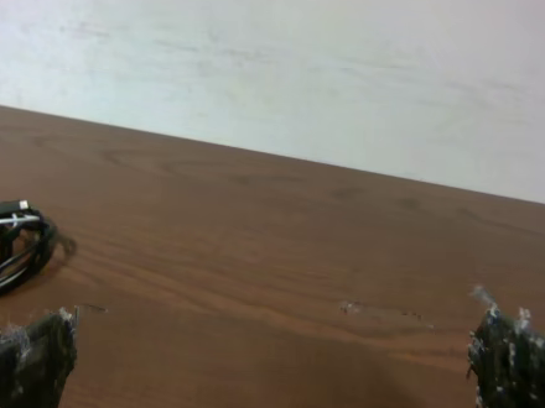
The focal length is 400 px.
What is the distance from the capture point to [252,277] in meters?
0.373

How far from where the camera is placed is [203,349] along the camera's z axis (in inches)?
11.71

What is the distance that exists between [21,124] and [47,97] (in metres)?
0.068

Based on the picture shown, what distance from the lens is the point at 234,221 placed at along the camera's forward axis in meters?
0.453

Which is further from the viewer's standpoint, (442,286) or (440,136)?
(440,136)

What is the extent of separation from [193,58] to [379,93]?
271 mm

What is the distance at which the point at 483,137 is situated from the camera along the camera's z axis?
0.565 metres

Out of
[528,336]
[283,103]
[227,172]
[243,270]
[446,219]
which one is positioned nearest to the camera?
[528,336]

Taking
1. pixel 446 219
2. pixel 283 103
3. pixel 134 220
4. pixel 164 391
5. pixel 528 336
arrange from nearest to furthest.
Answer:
pixel 528 336 < pixel 164 391 < pixel 134 220 < pixel 446 219 < pixel 283 103

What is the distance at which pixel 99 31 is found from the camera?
1.948 feet

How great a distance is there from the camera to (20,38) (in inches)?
24.53

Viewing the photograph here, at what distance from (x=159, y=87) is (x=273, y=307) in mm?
422

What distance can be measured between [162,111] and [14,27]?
0.865ft

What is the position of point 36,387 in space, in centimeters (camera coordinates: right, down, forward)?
(-4.8, 3.8, 8.0)

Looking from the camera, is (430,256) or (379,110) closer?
(430,256)

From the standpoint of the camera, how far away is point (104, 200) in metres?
0.459

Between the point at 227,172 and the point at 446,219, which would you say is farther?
the point at 227,172

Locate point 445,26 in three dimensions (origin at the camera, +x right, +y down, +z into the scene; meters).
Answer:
(0.217, -0.223, 0.509)

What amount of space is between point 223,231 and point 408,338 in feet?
0.688

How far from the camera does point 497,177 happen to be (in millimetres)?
586

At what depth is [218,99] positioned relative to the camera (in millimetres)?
609

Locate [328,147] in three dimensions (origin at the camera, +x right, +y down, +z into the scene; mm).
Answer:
(85, -85, 613)

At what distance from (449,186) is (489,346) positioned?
56.1 centimetres
